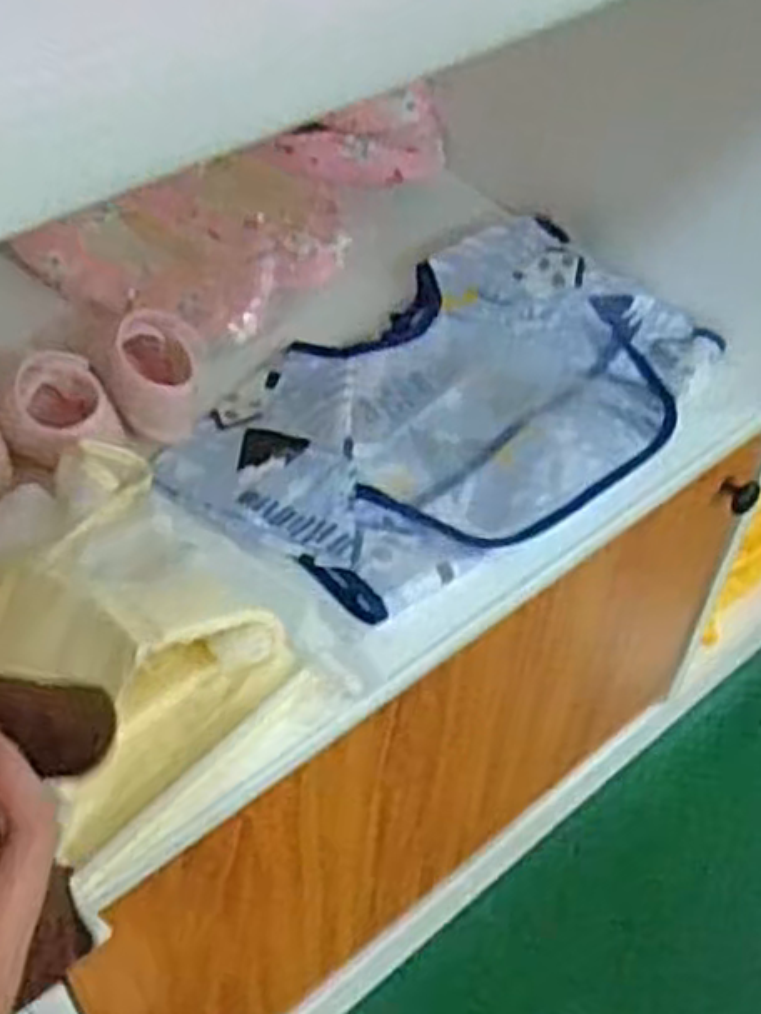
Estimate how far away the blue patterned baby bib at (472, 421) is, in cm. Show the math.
Opposite edges: (239, 543), (642, 288)
Physical size ≈ 30.6 cm
Apparent size = √((642 − 239)² + (543 − 288)²) = 477 px
Focal length ≈ 1170 px
Depth = focal length × physical size / apparent size = 1170 × 30.6 / 477 = 75.1 cm
